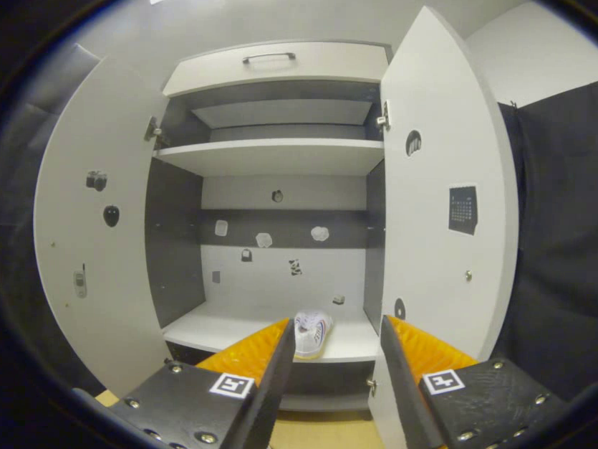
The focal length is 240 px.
closer: pixel (345,247) or the open shoe cabinet near (277,155) = The open shoe cabinet near (277,155).
estimated depth of pixel (167,162) = 48 cm.
range pixel (212,155) to the open shoe cabinet near (277,155) = 15 cm.
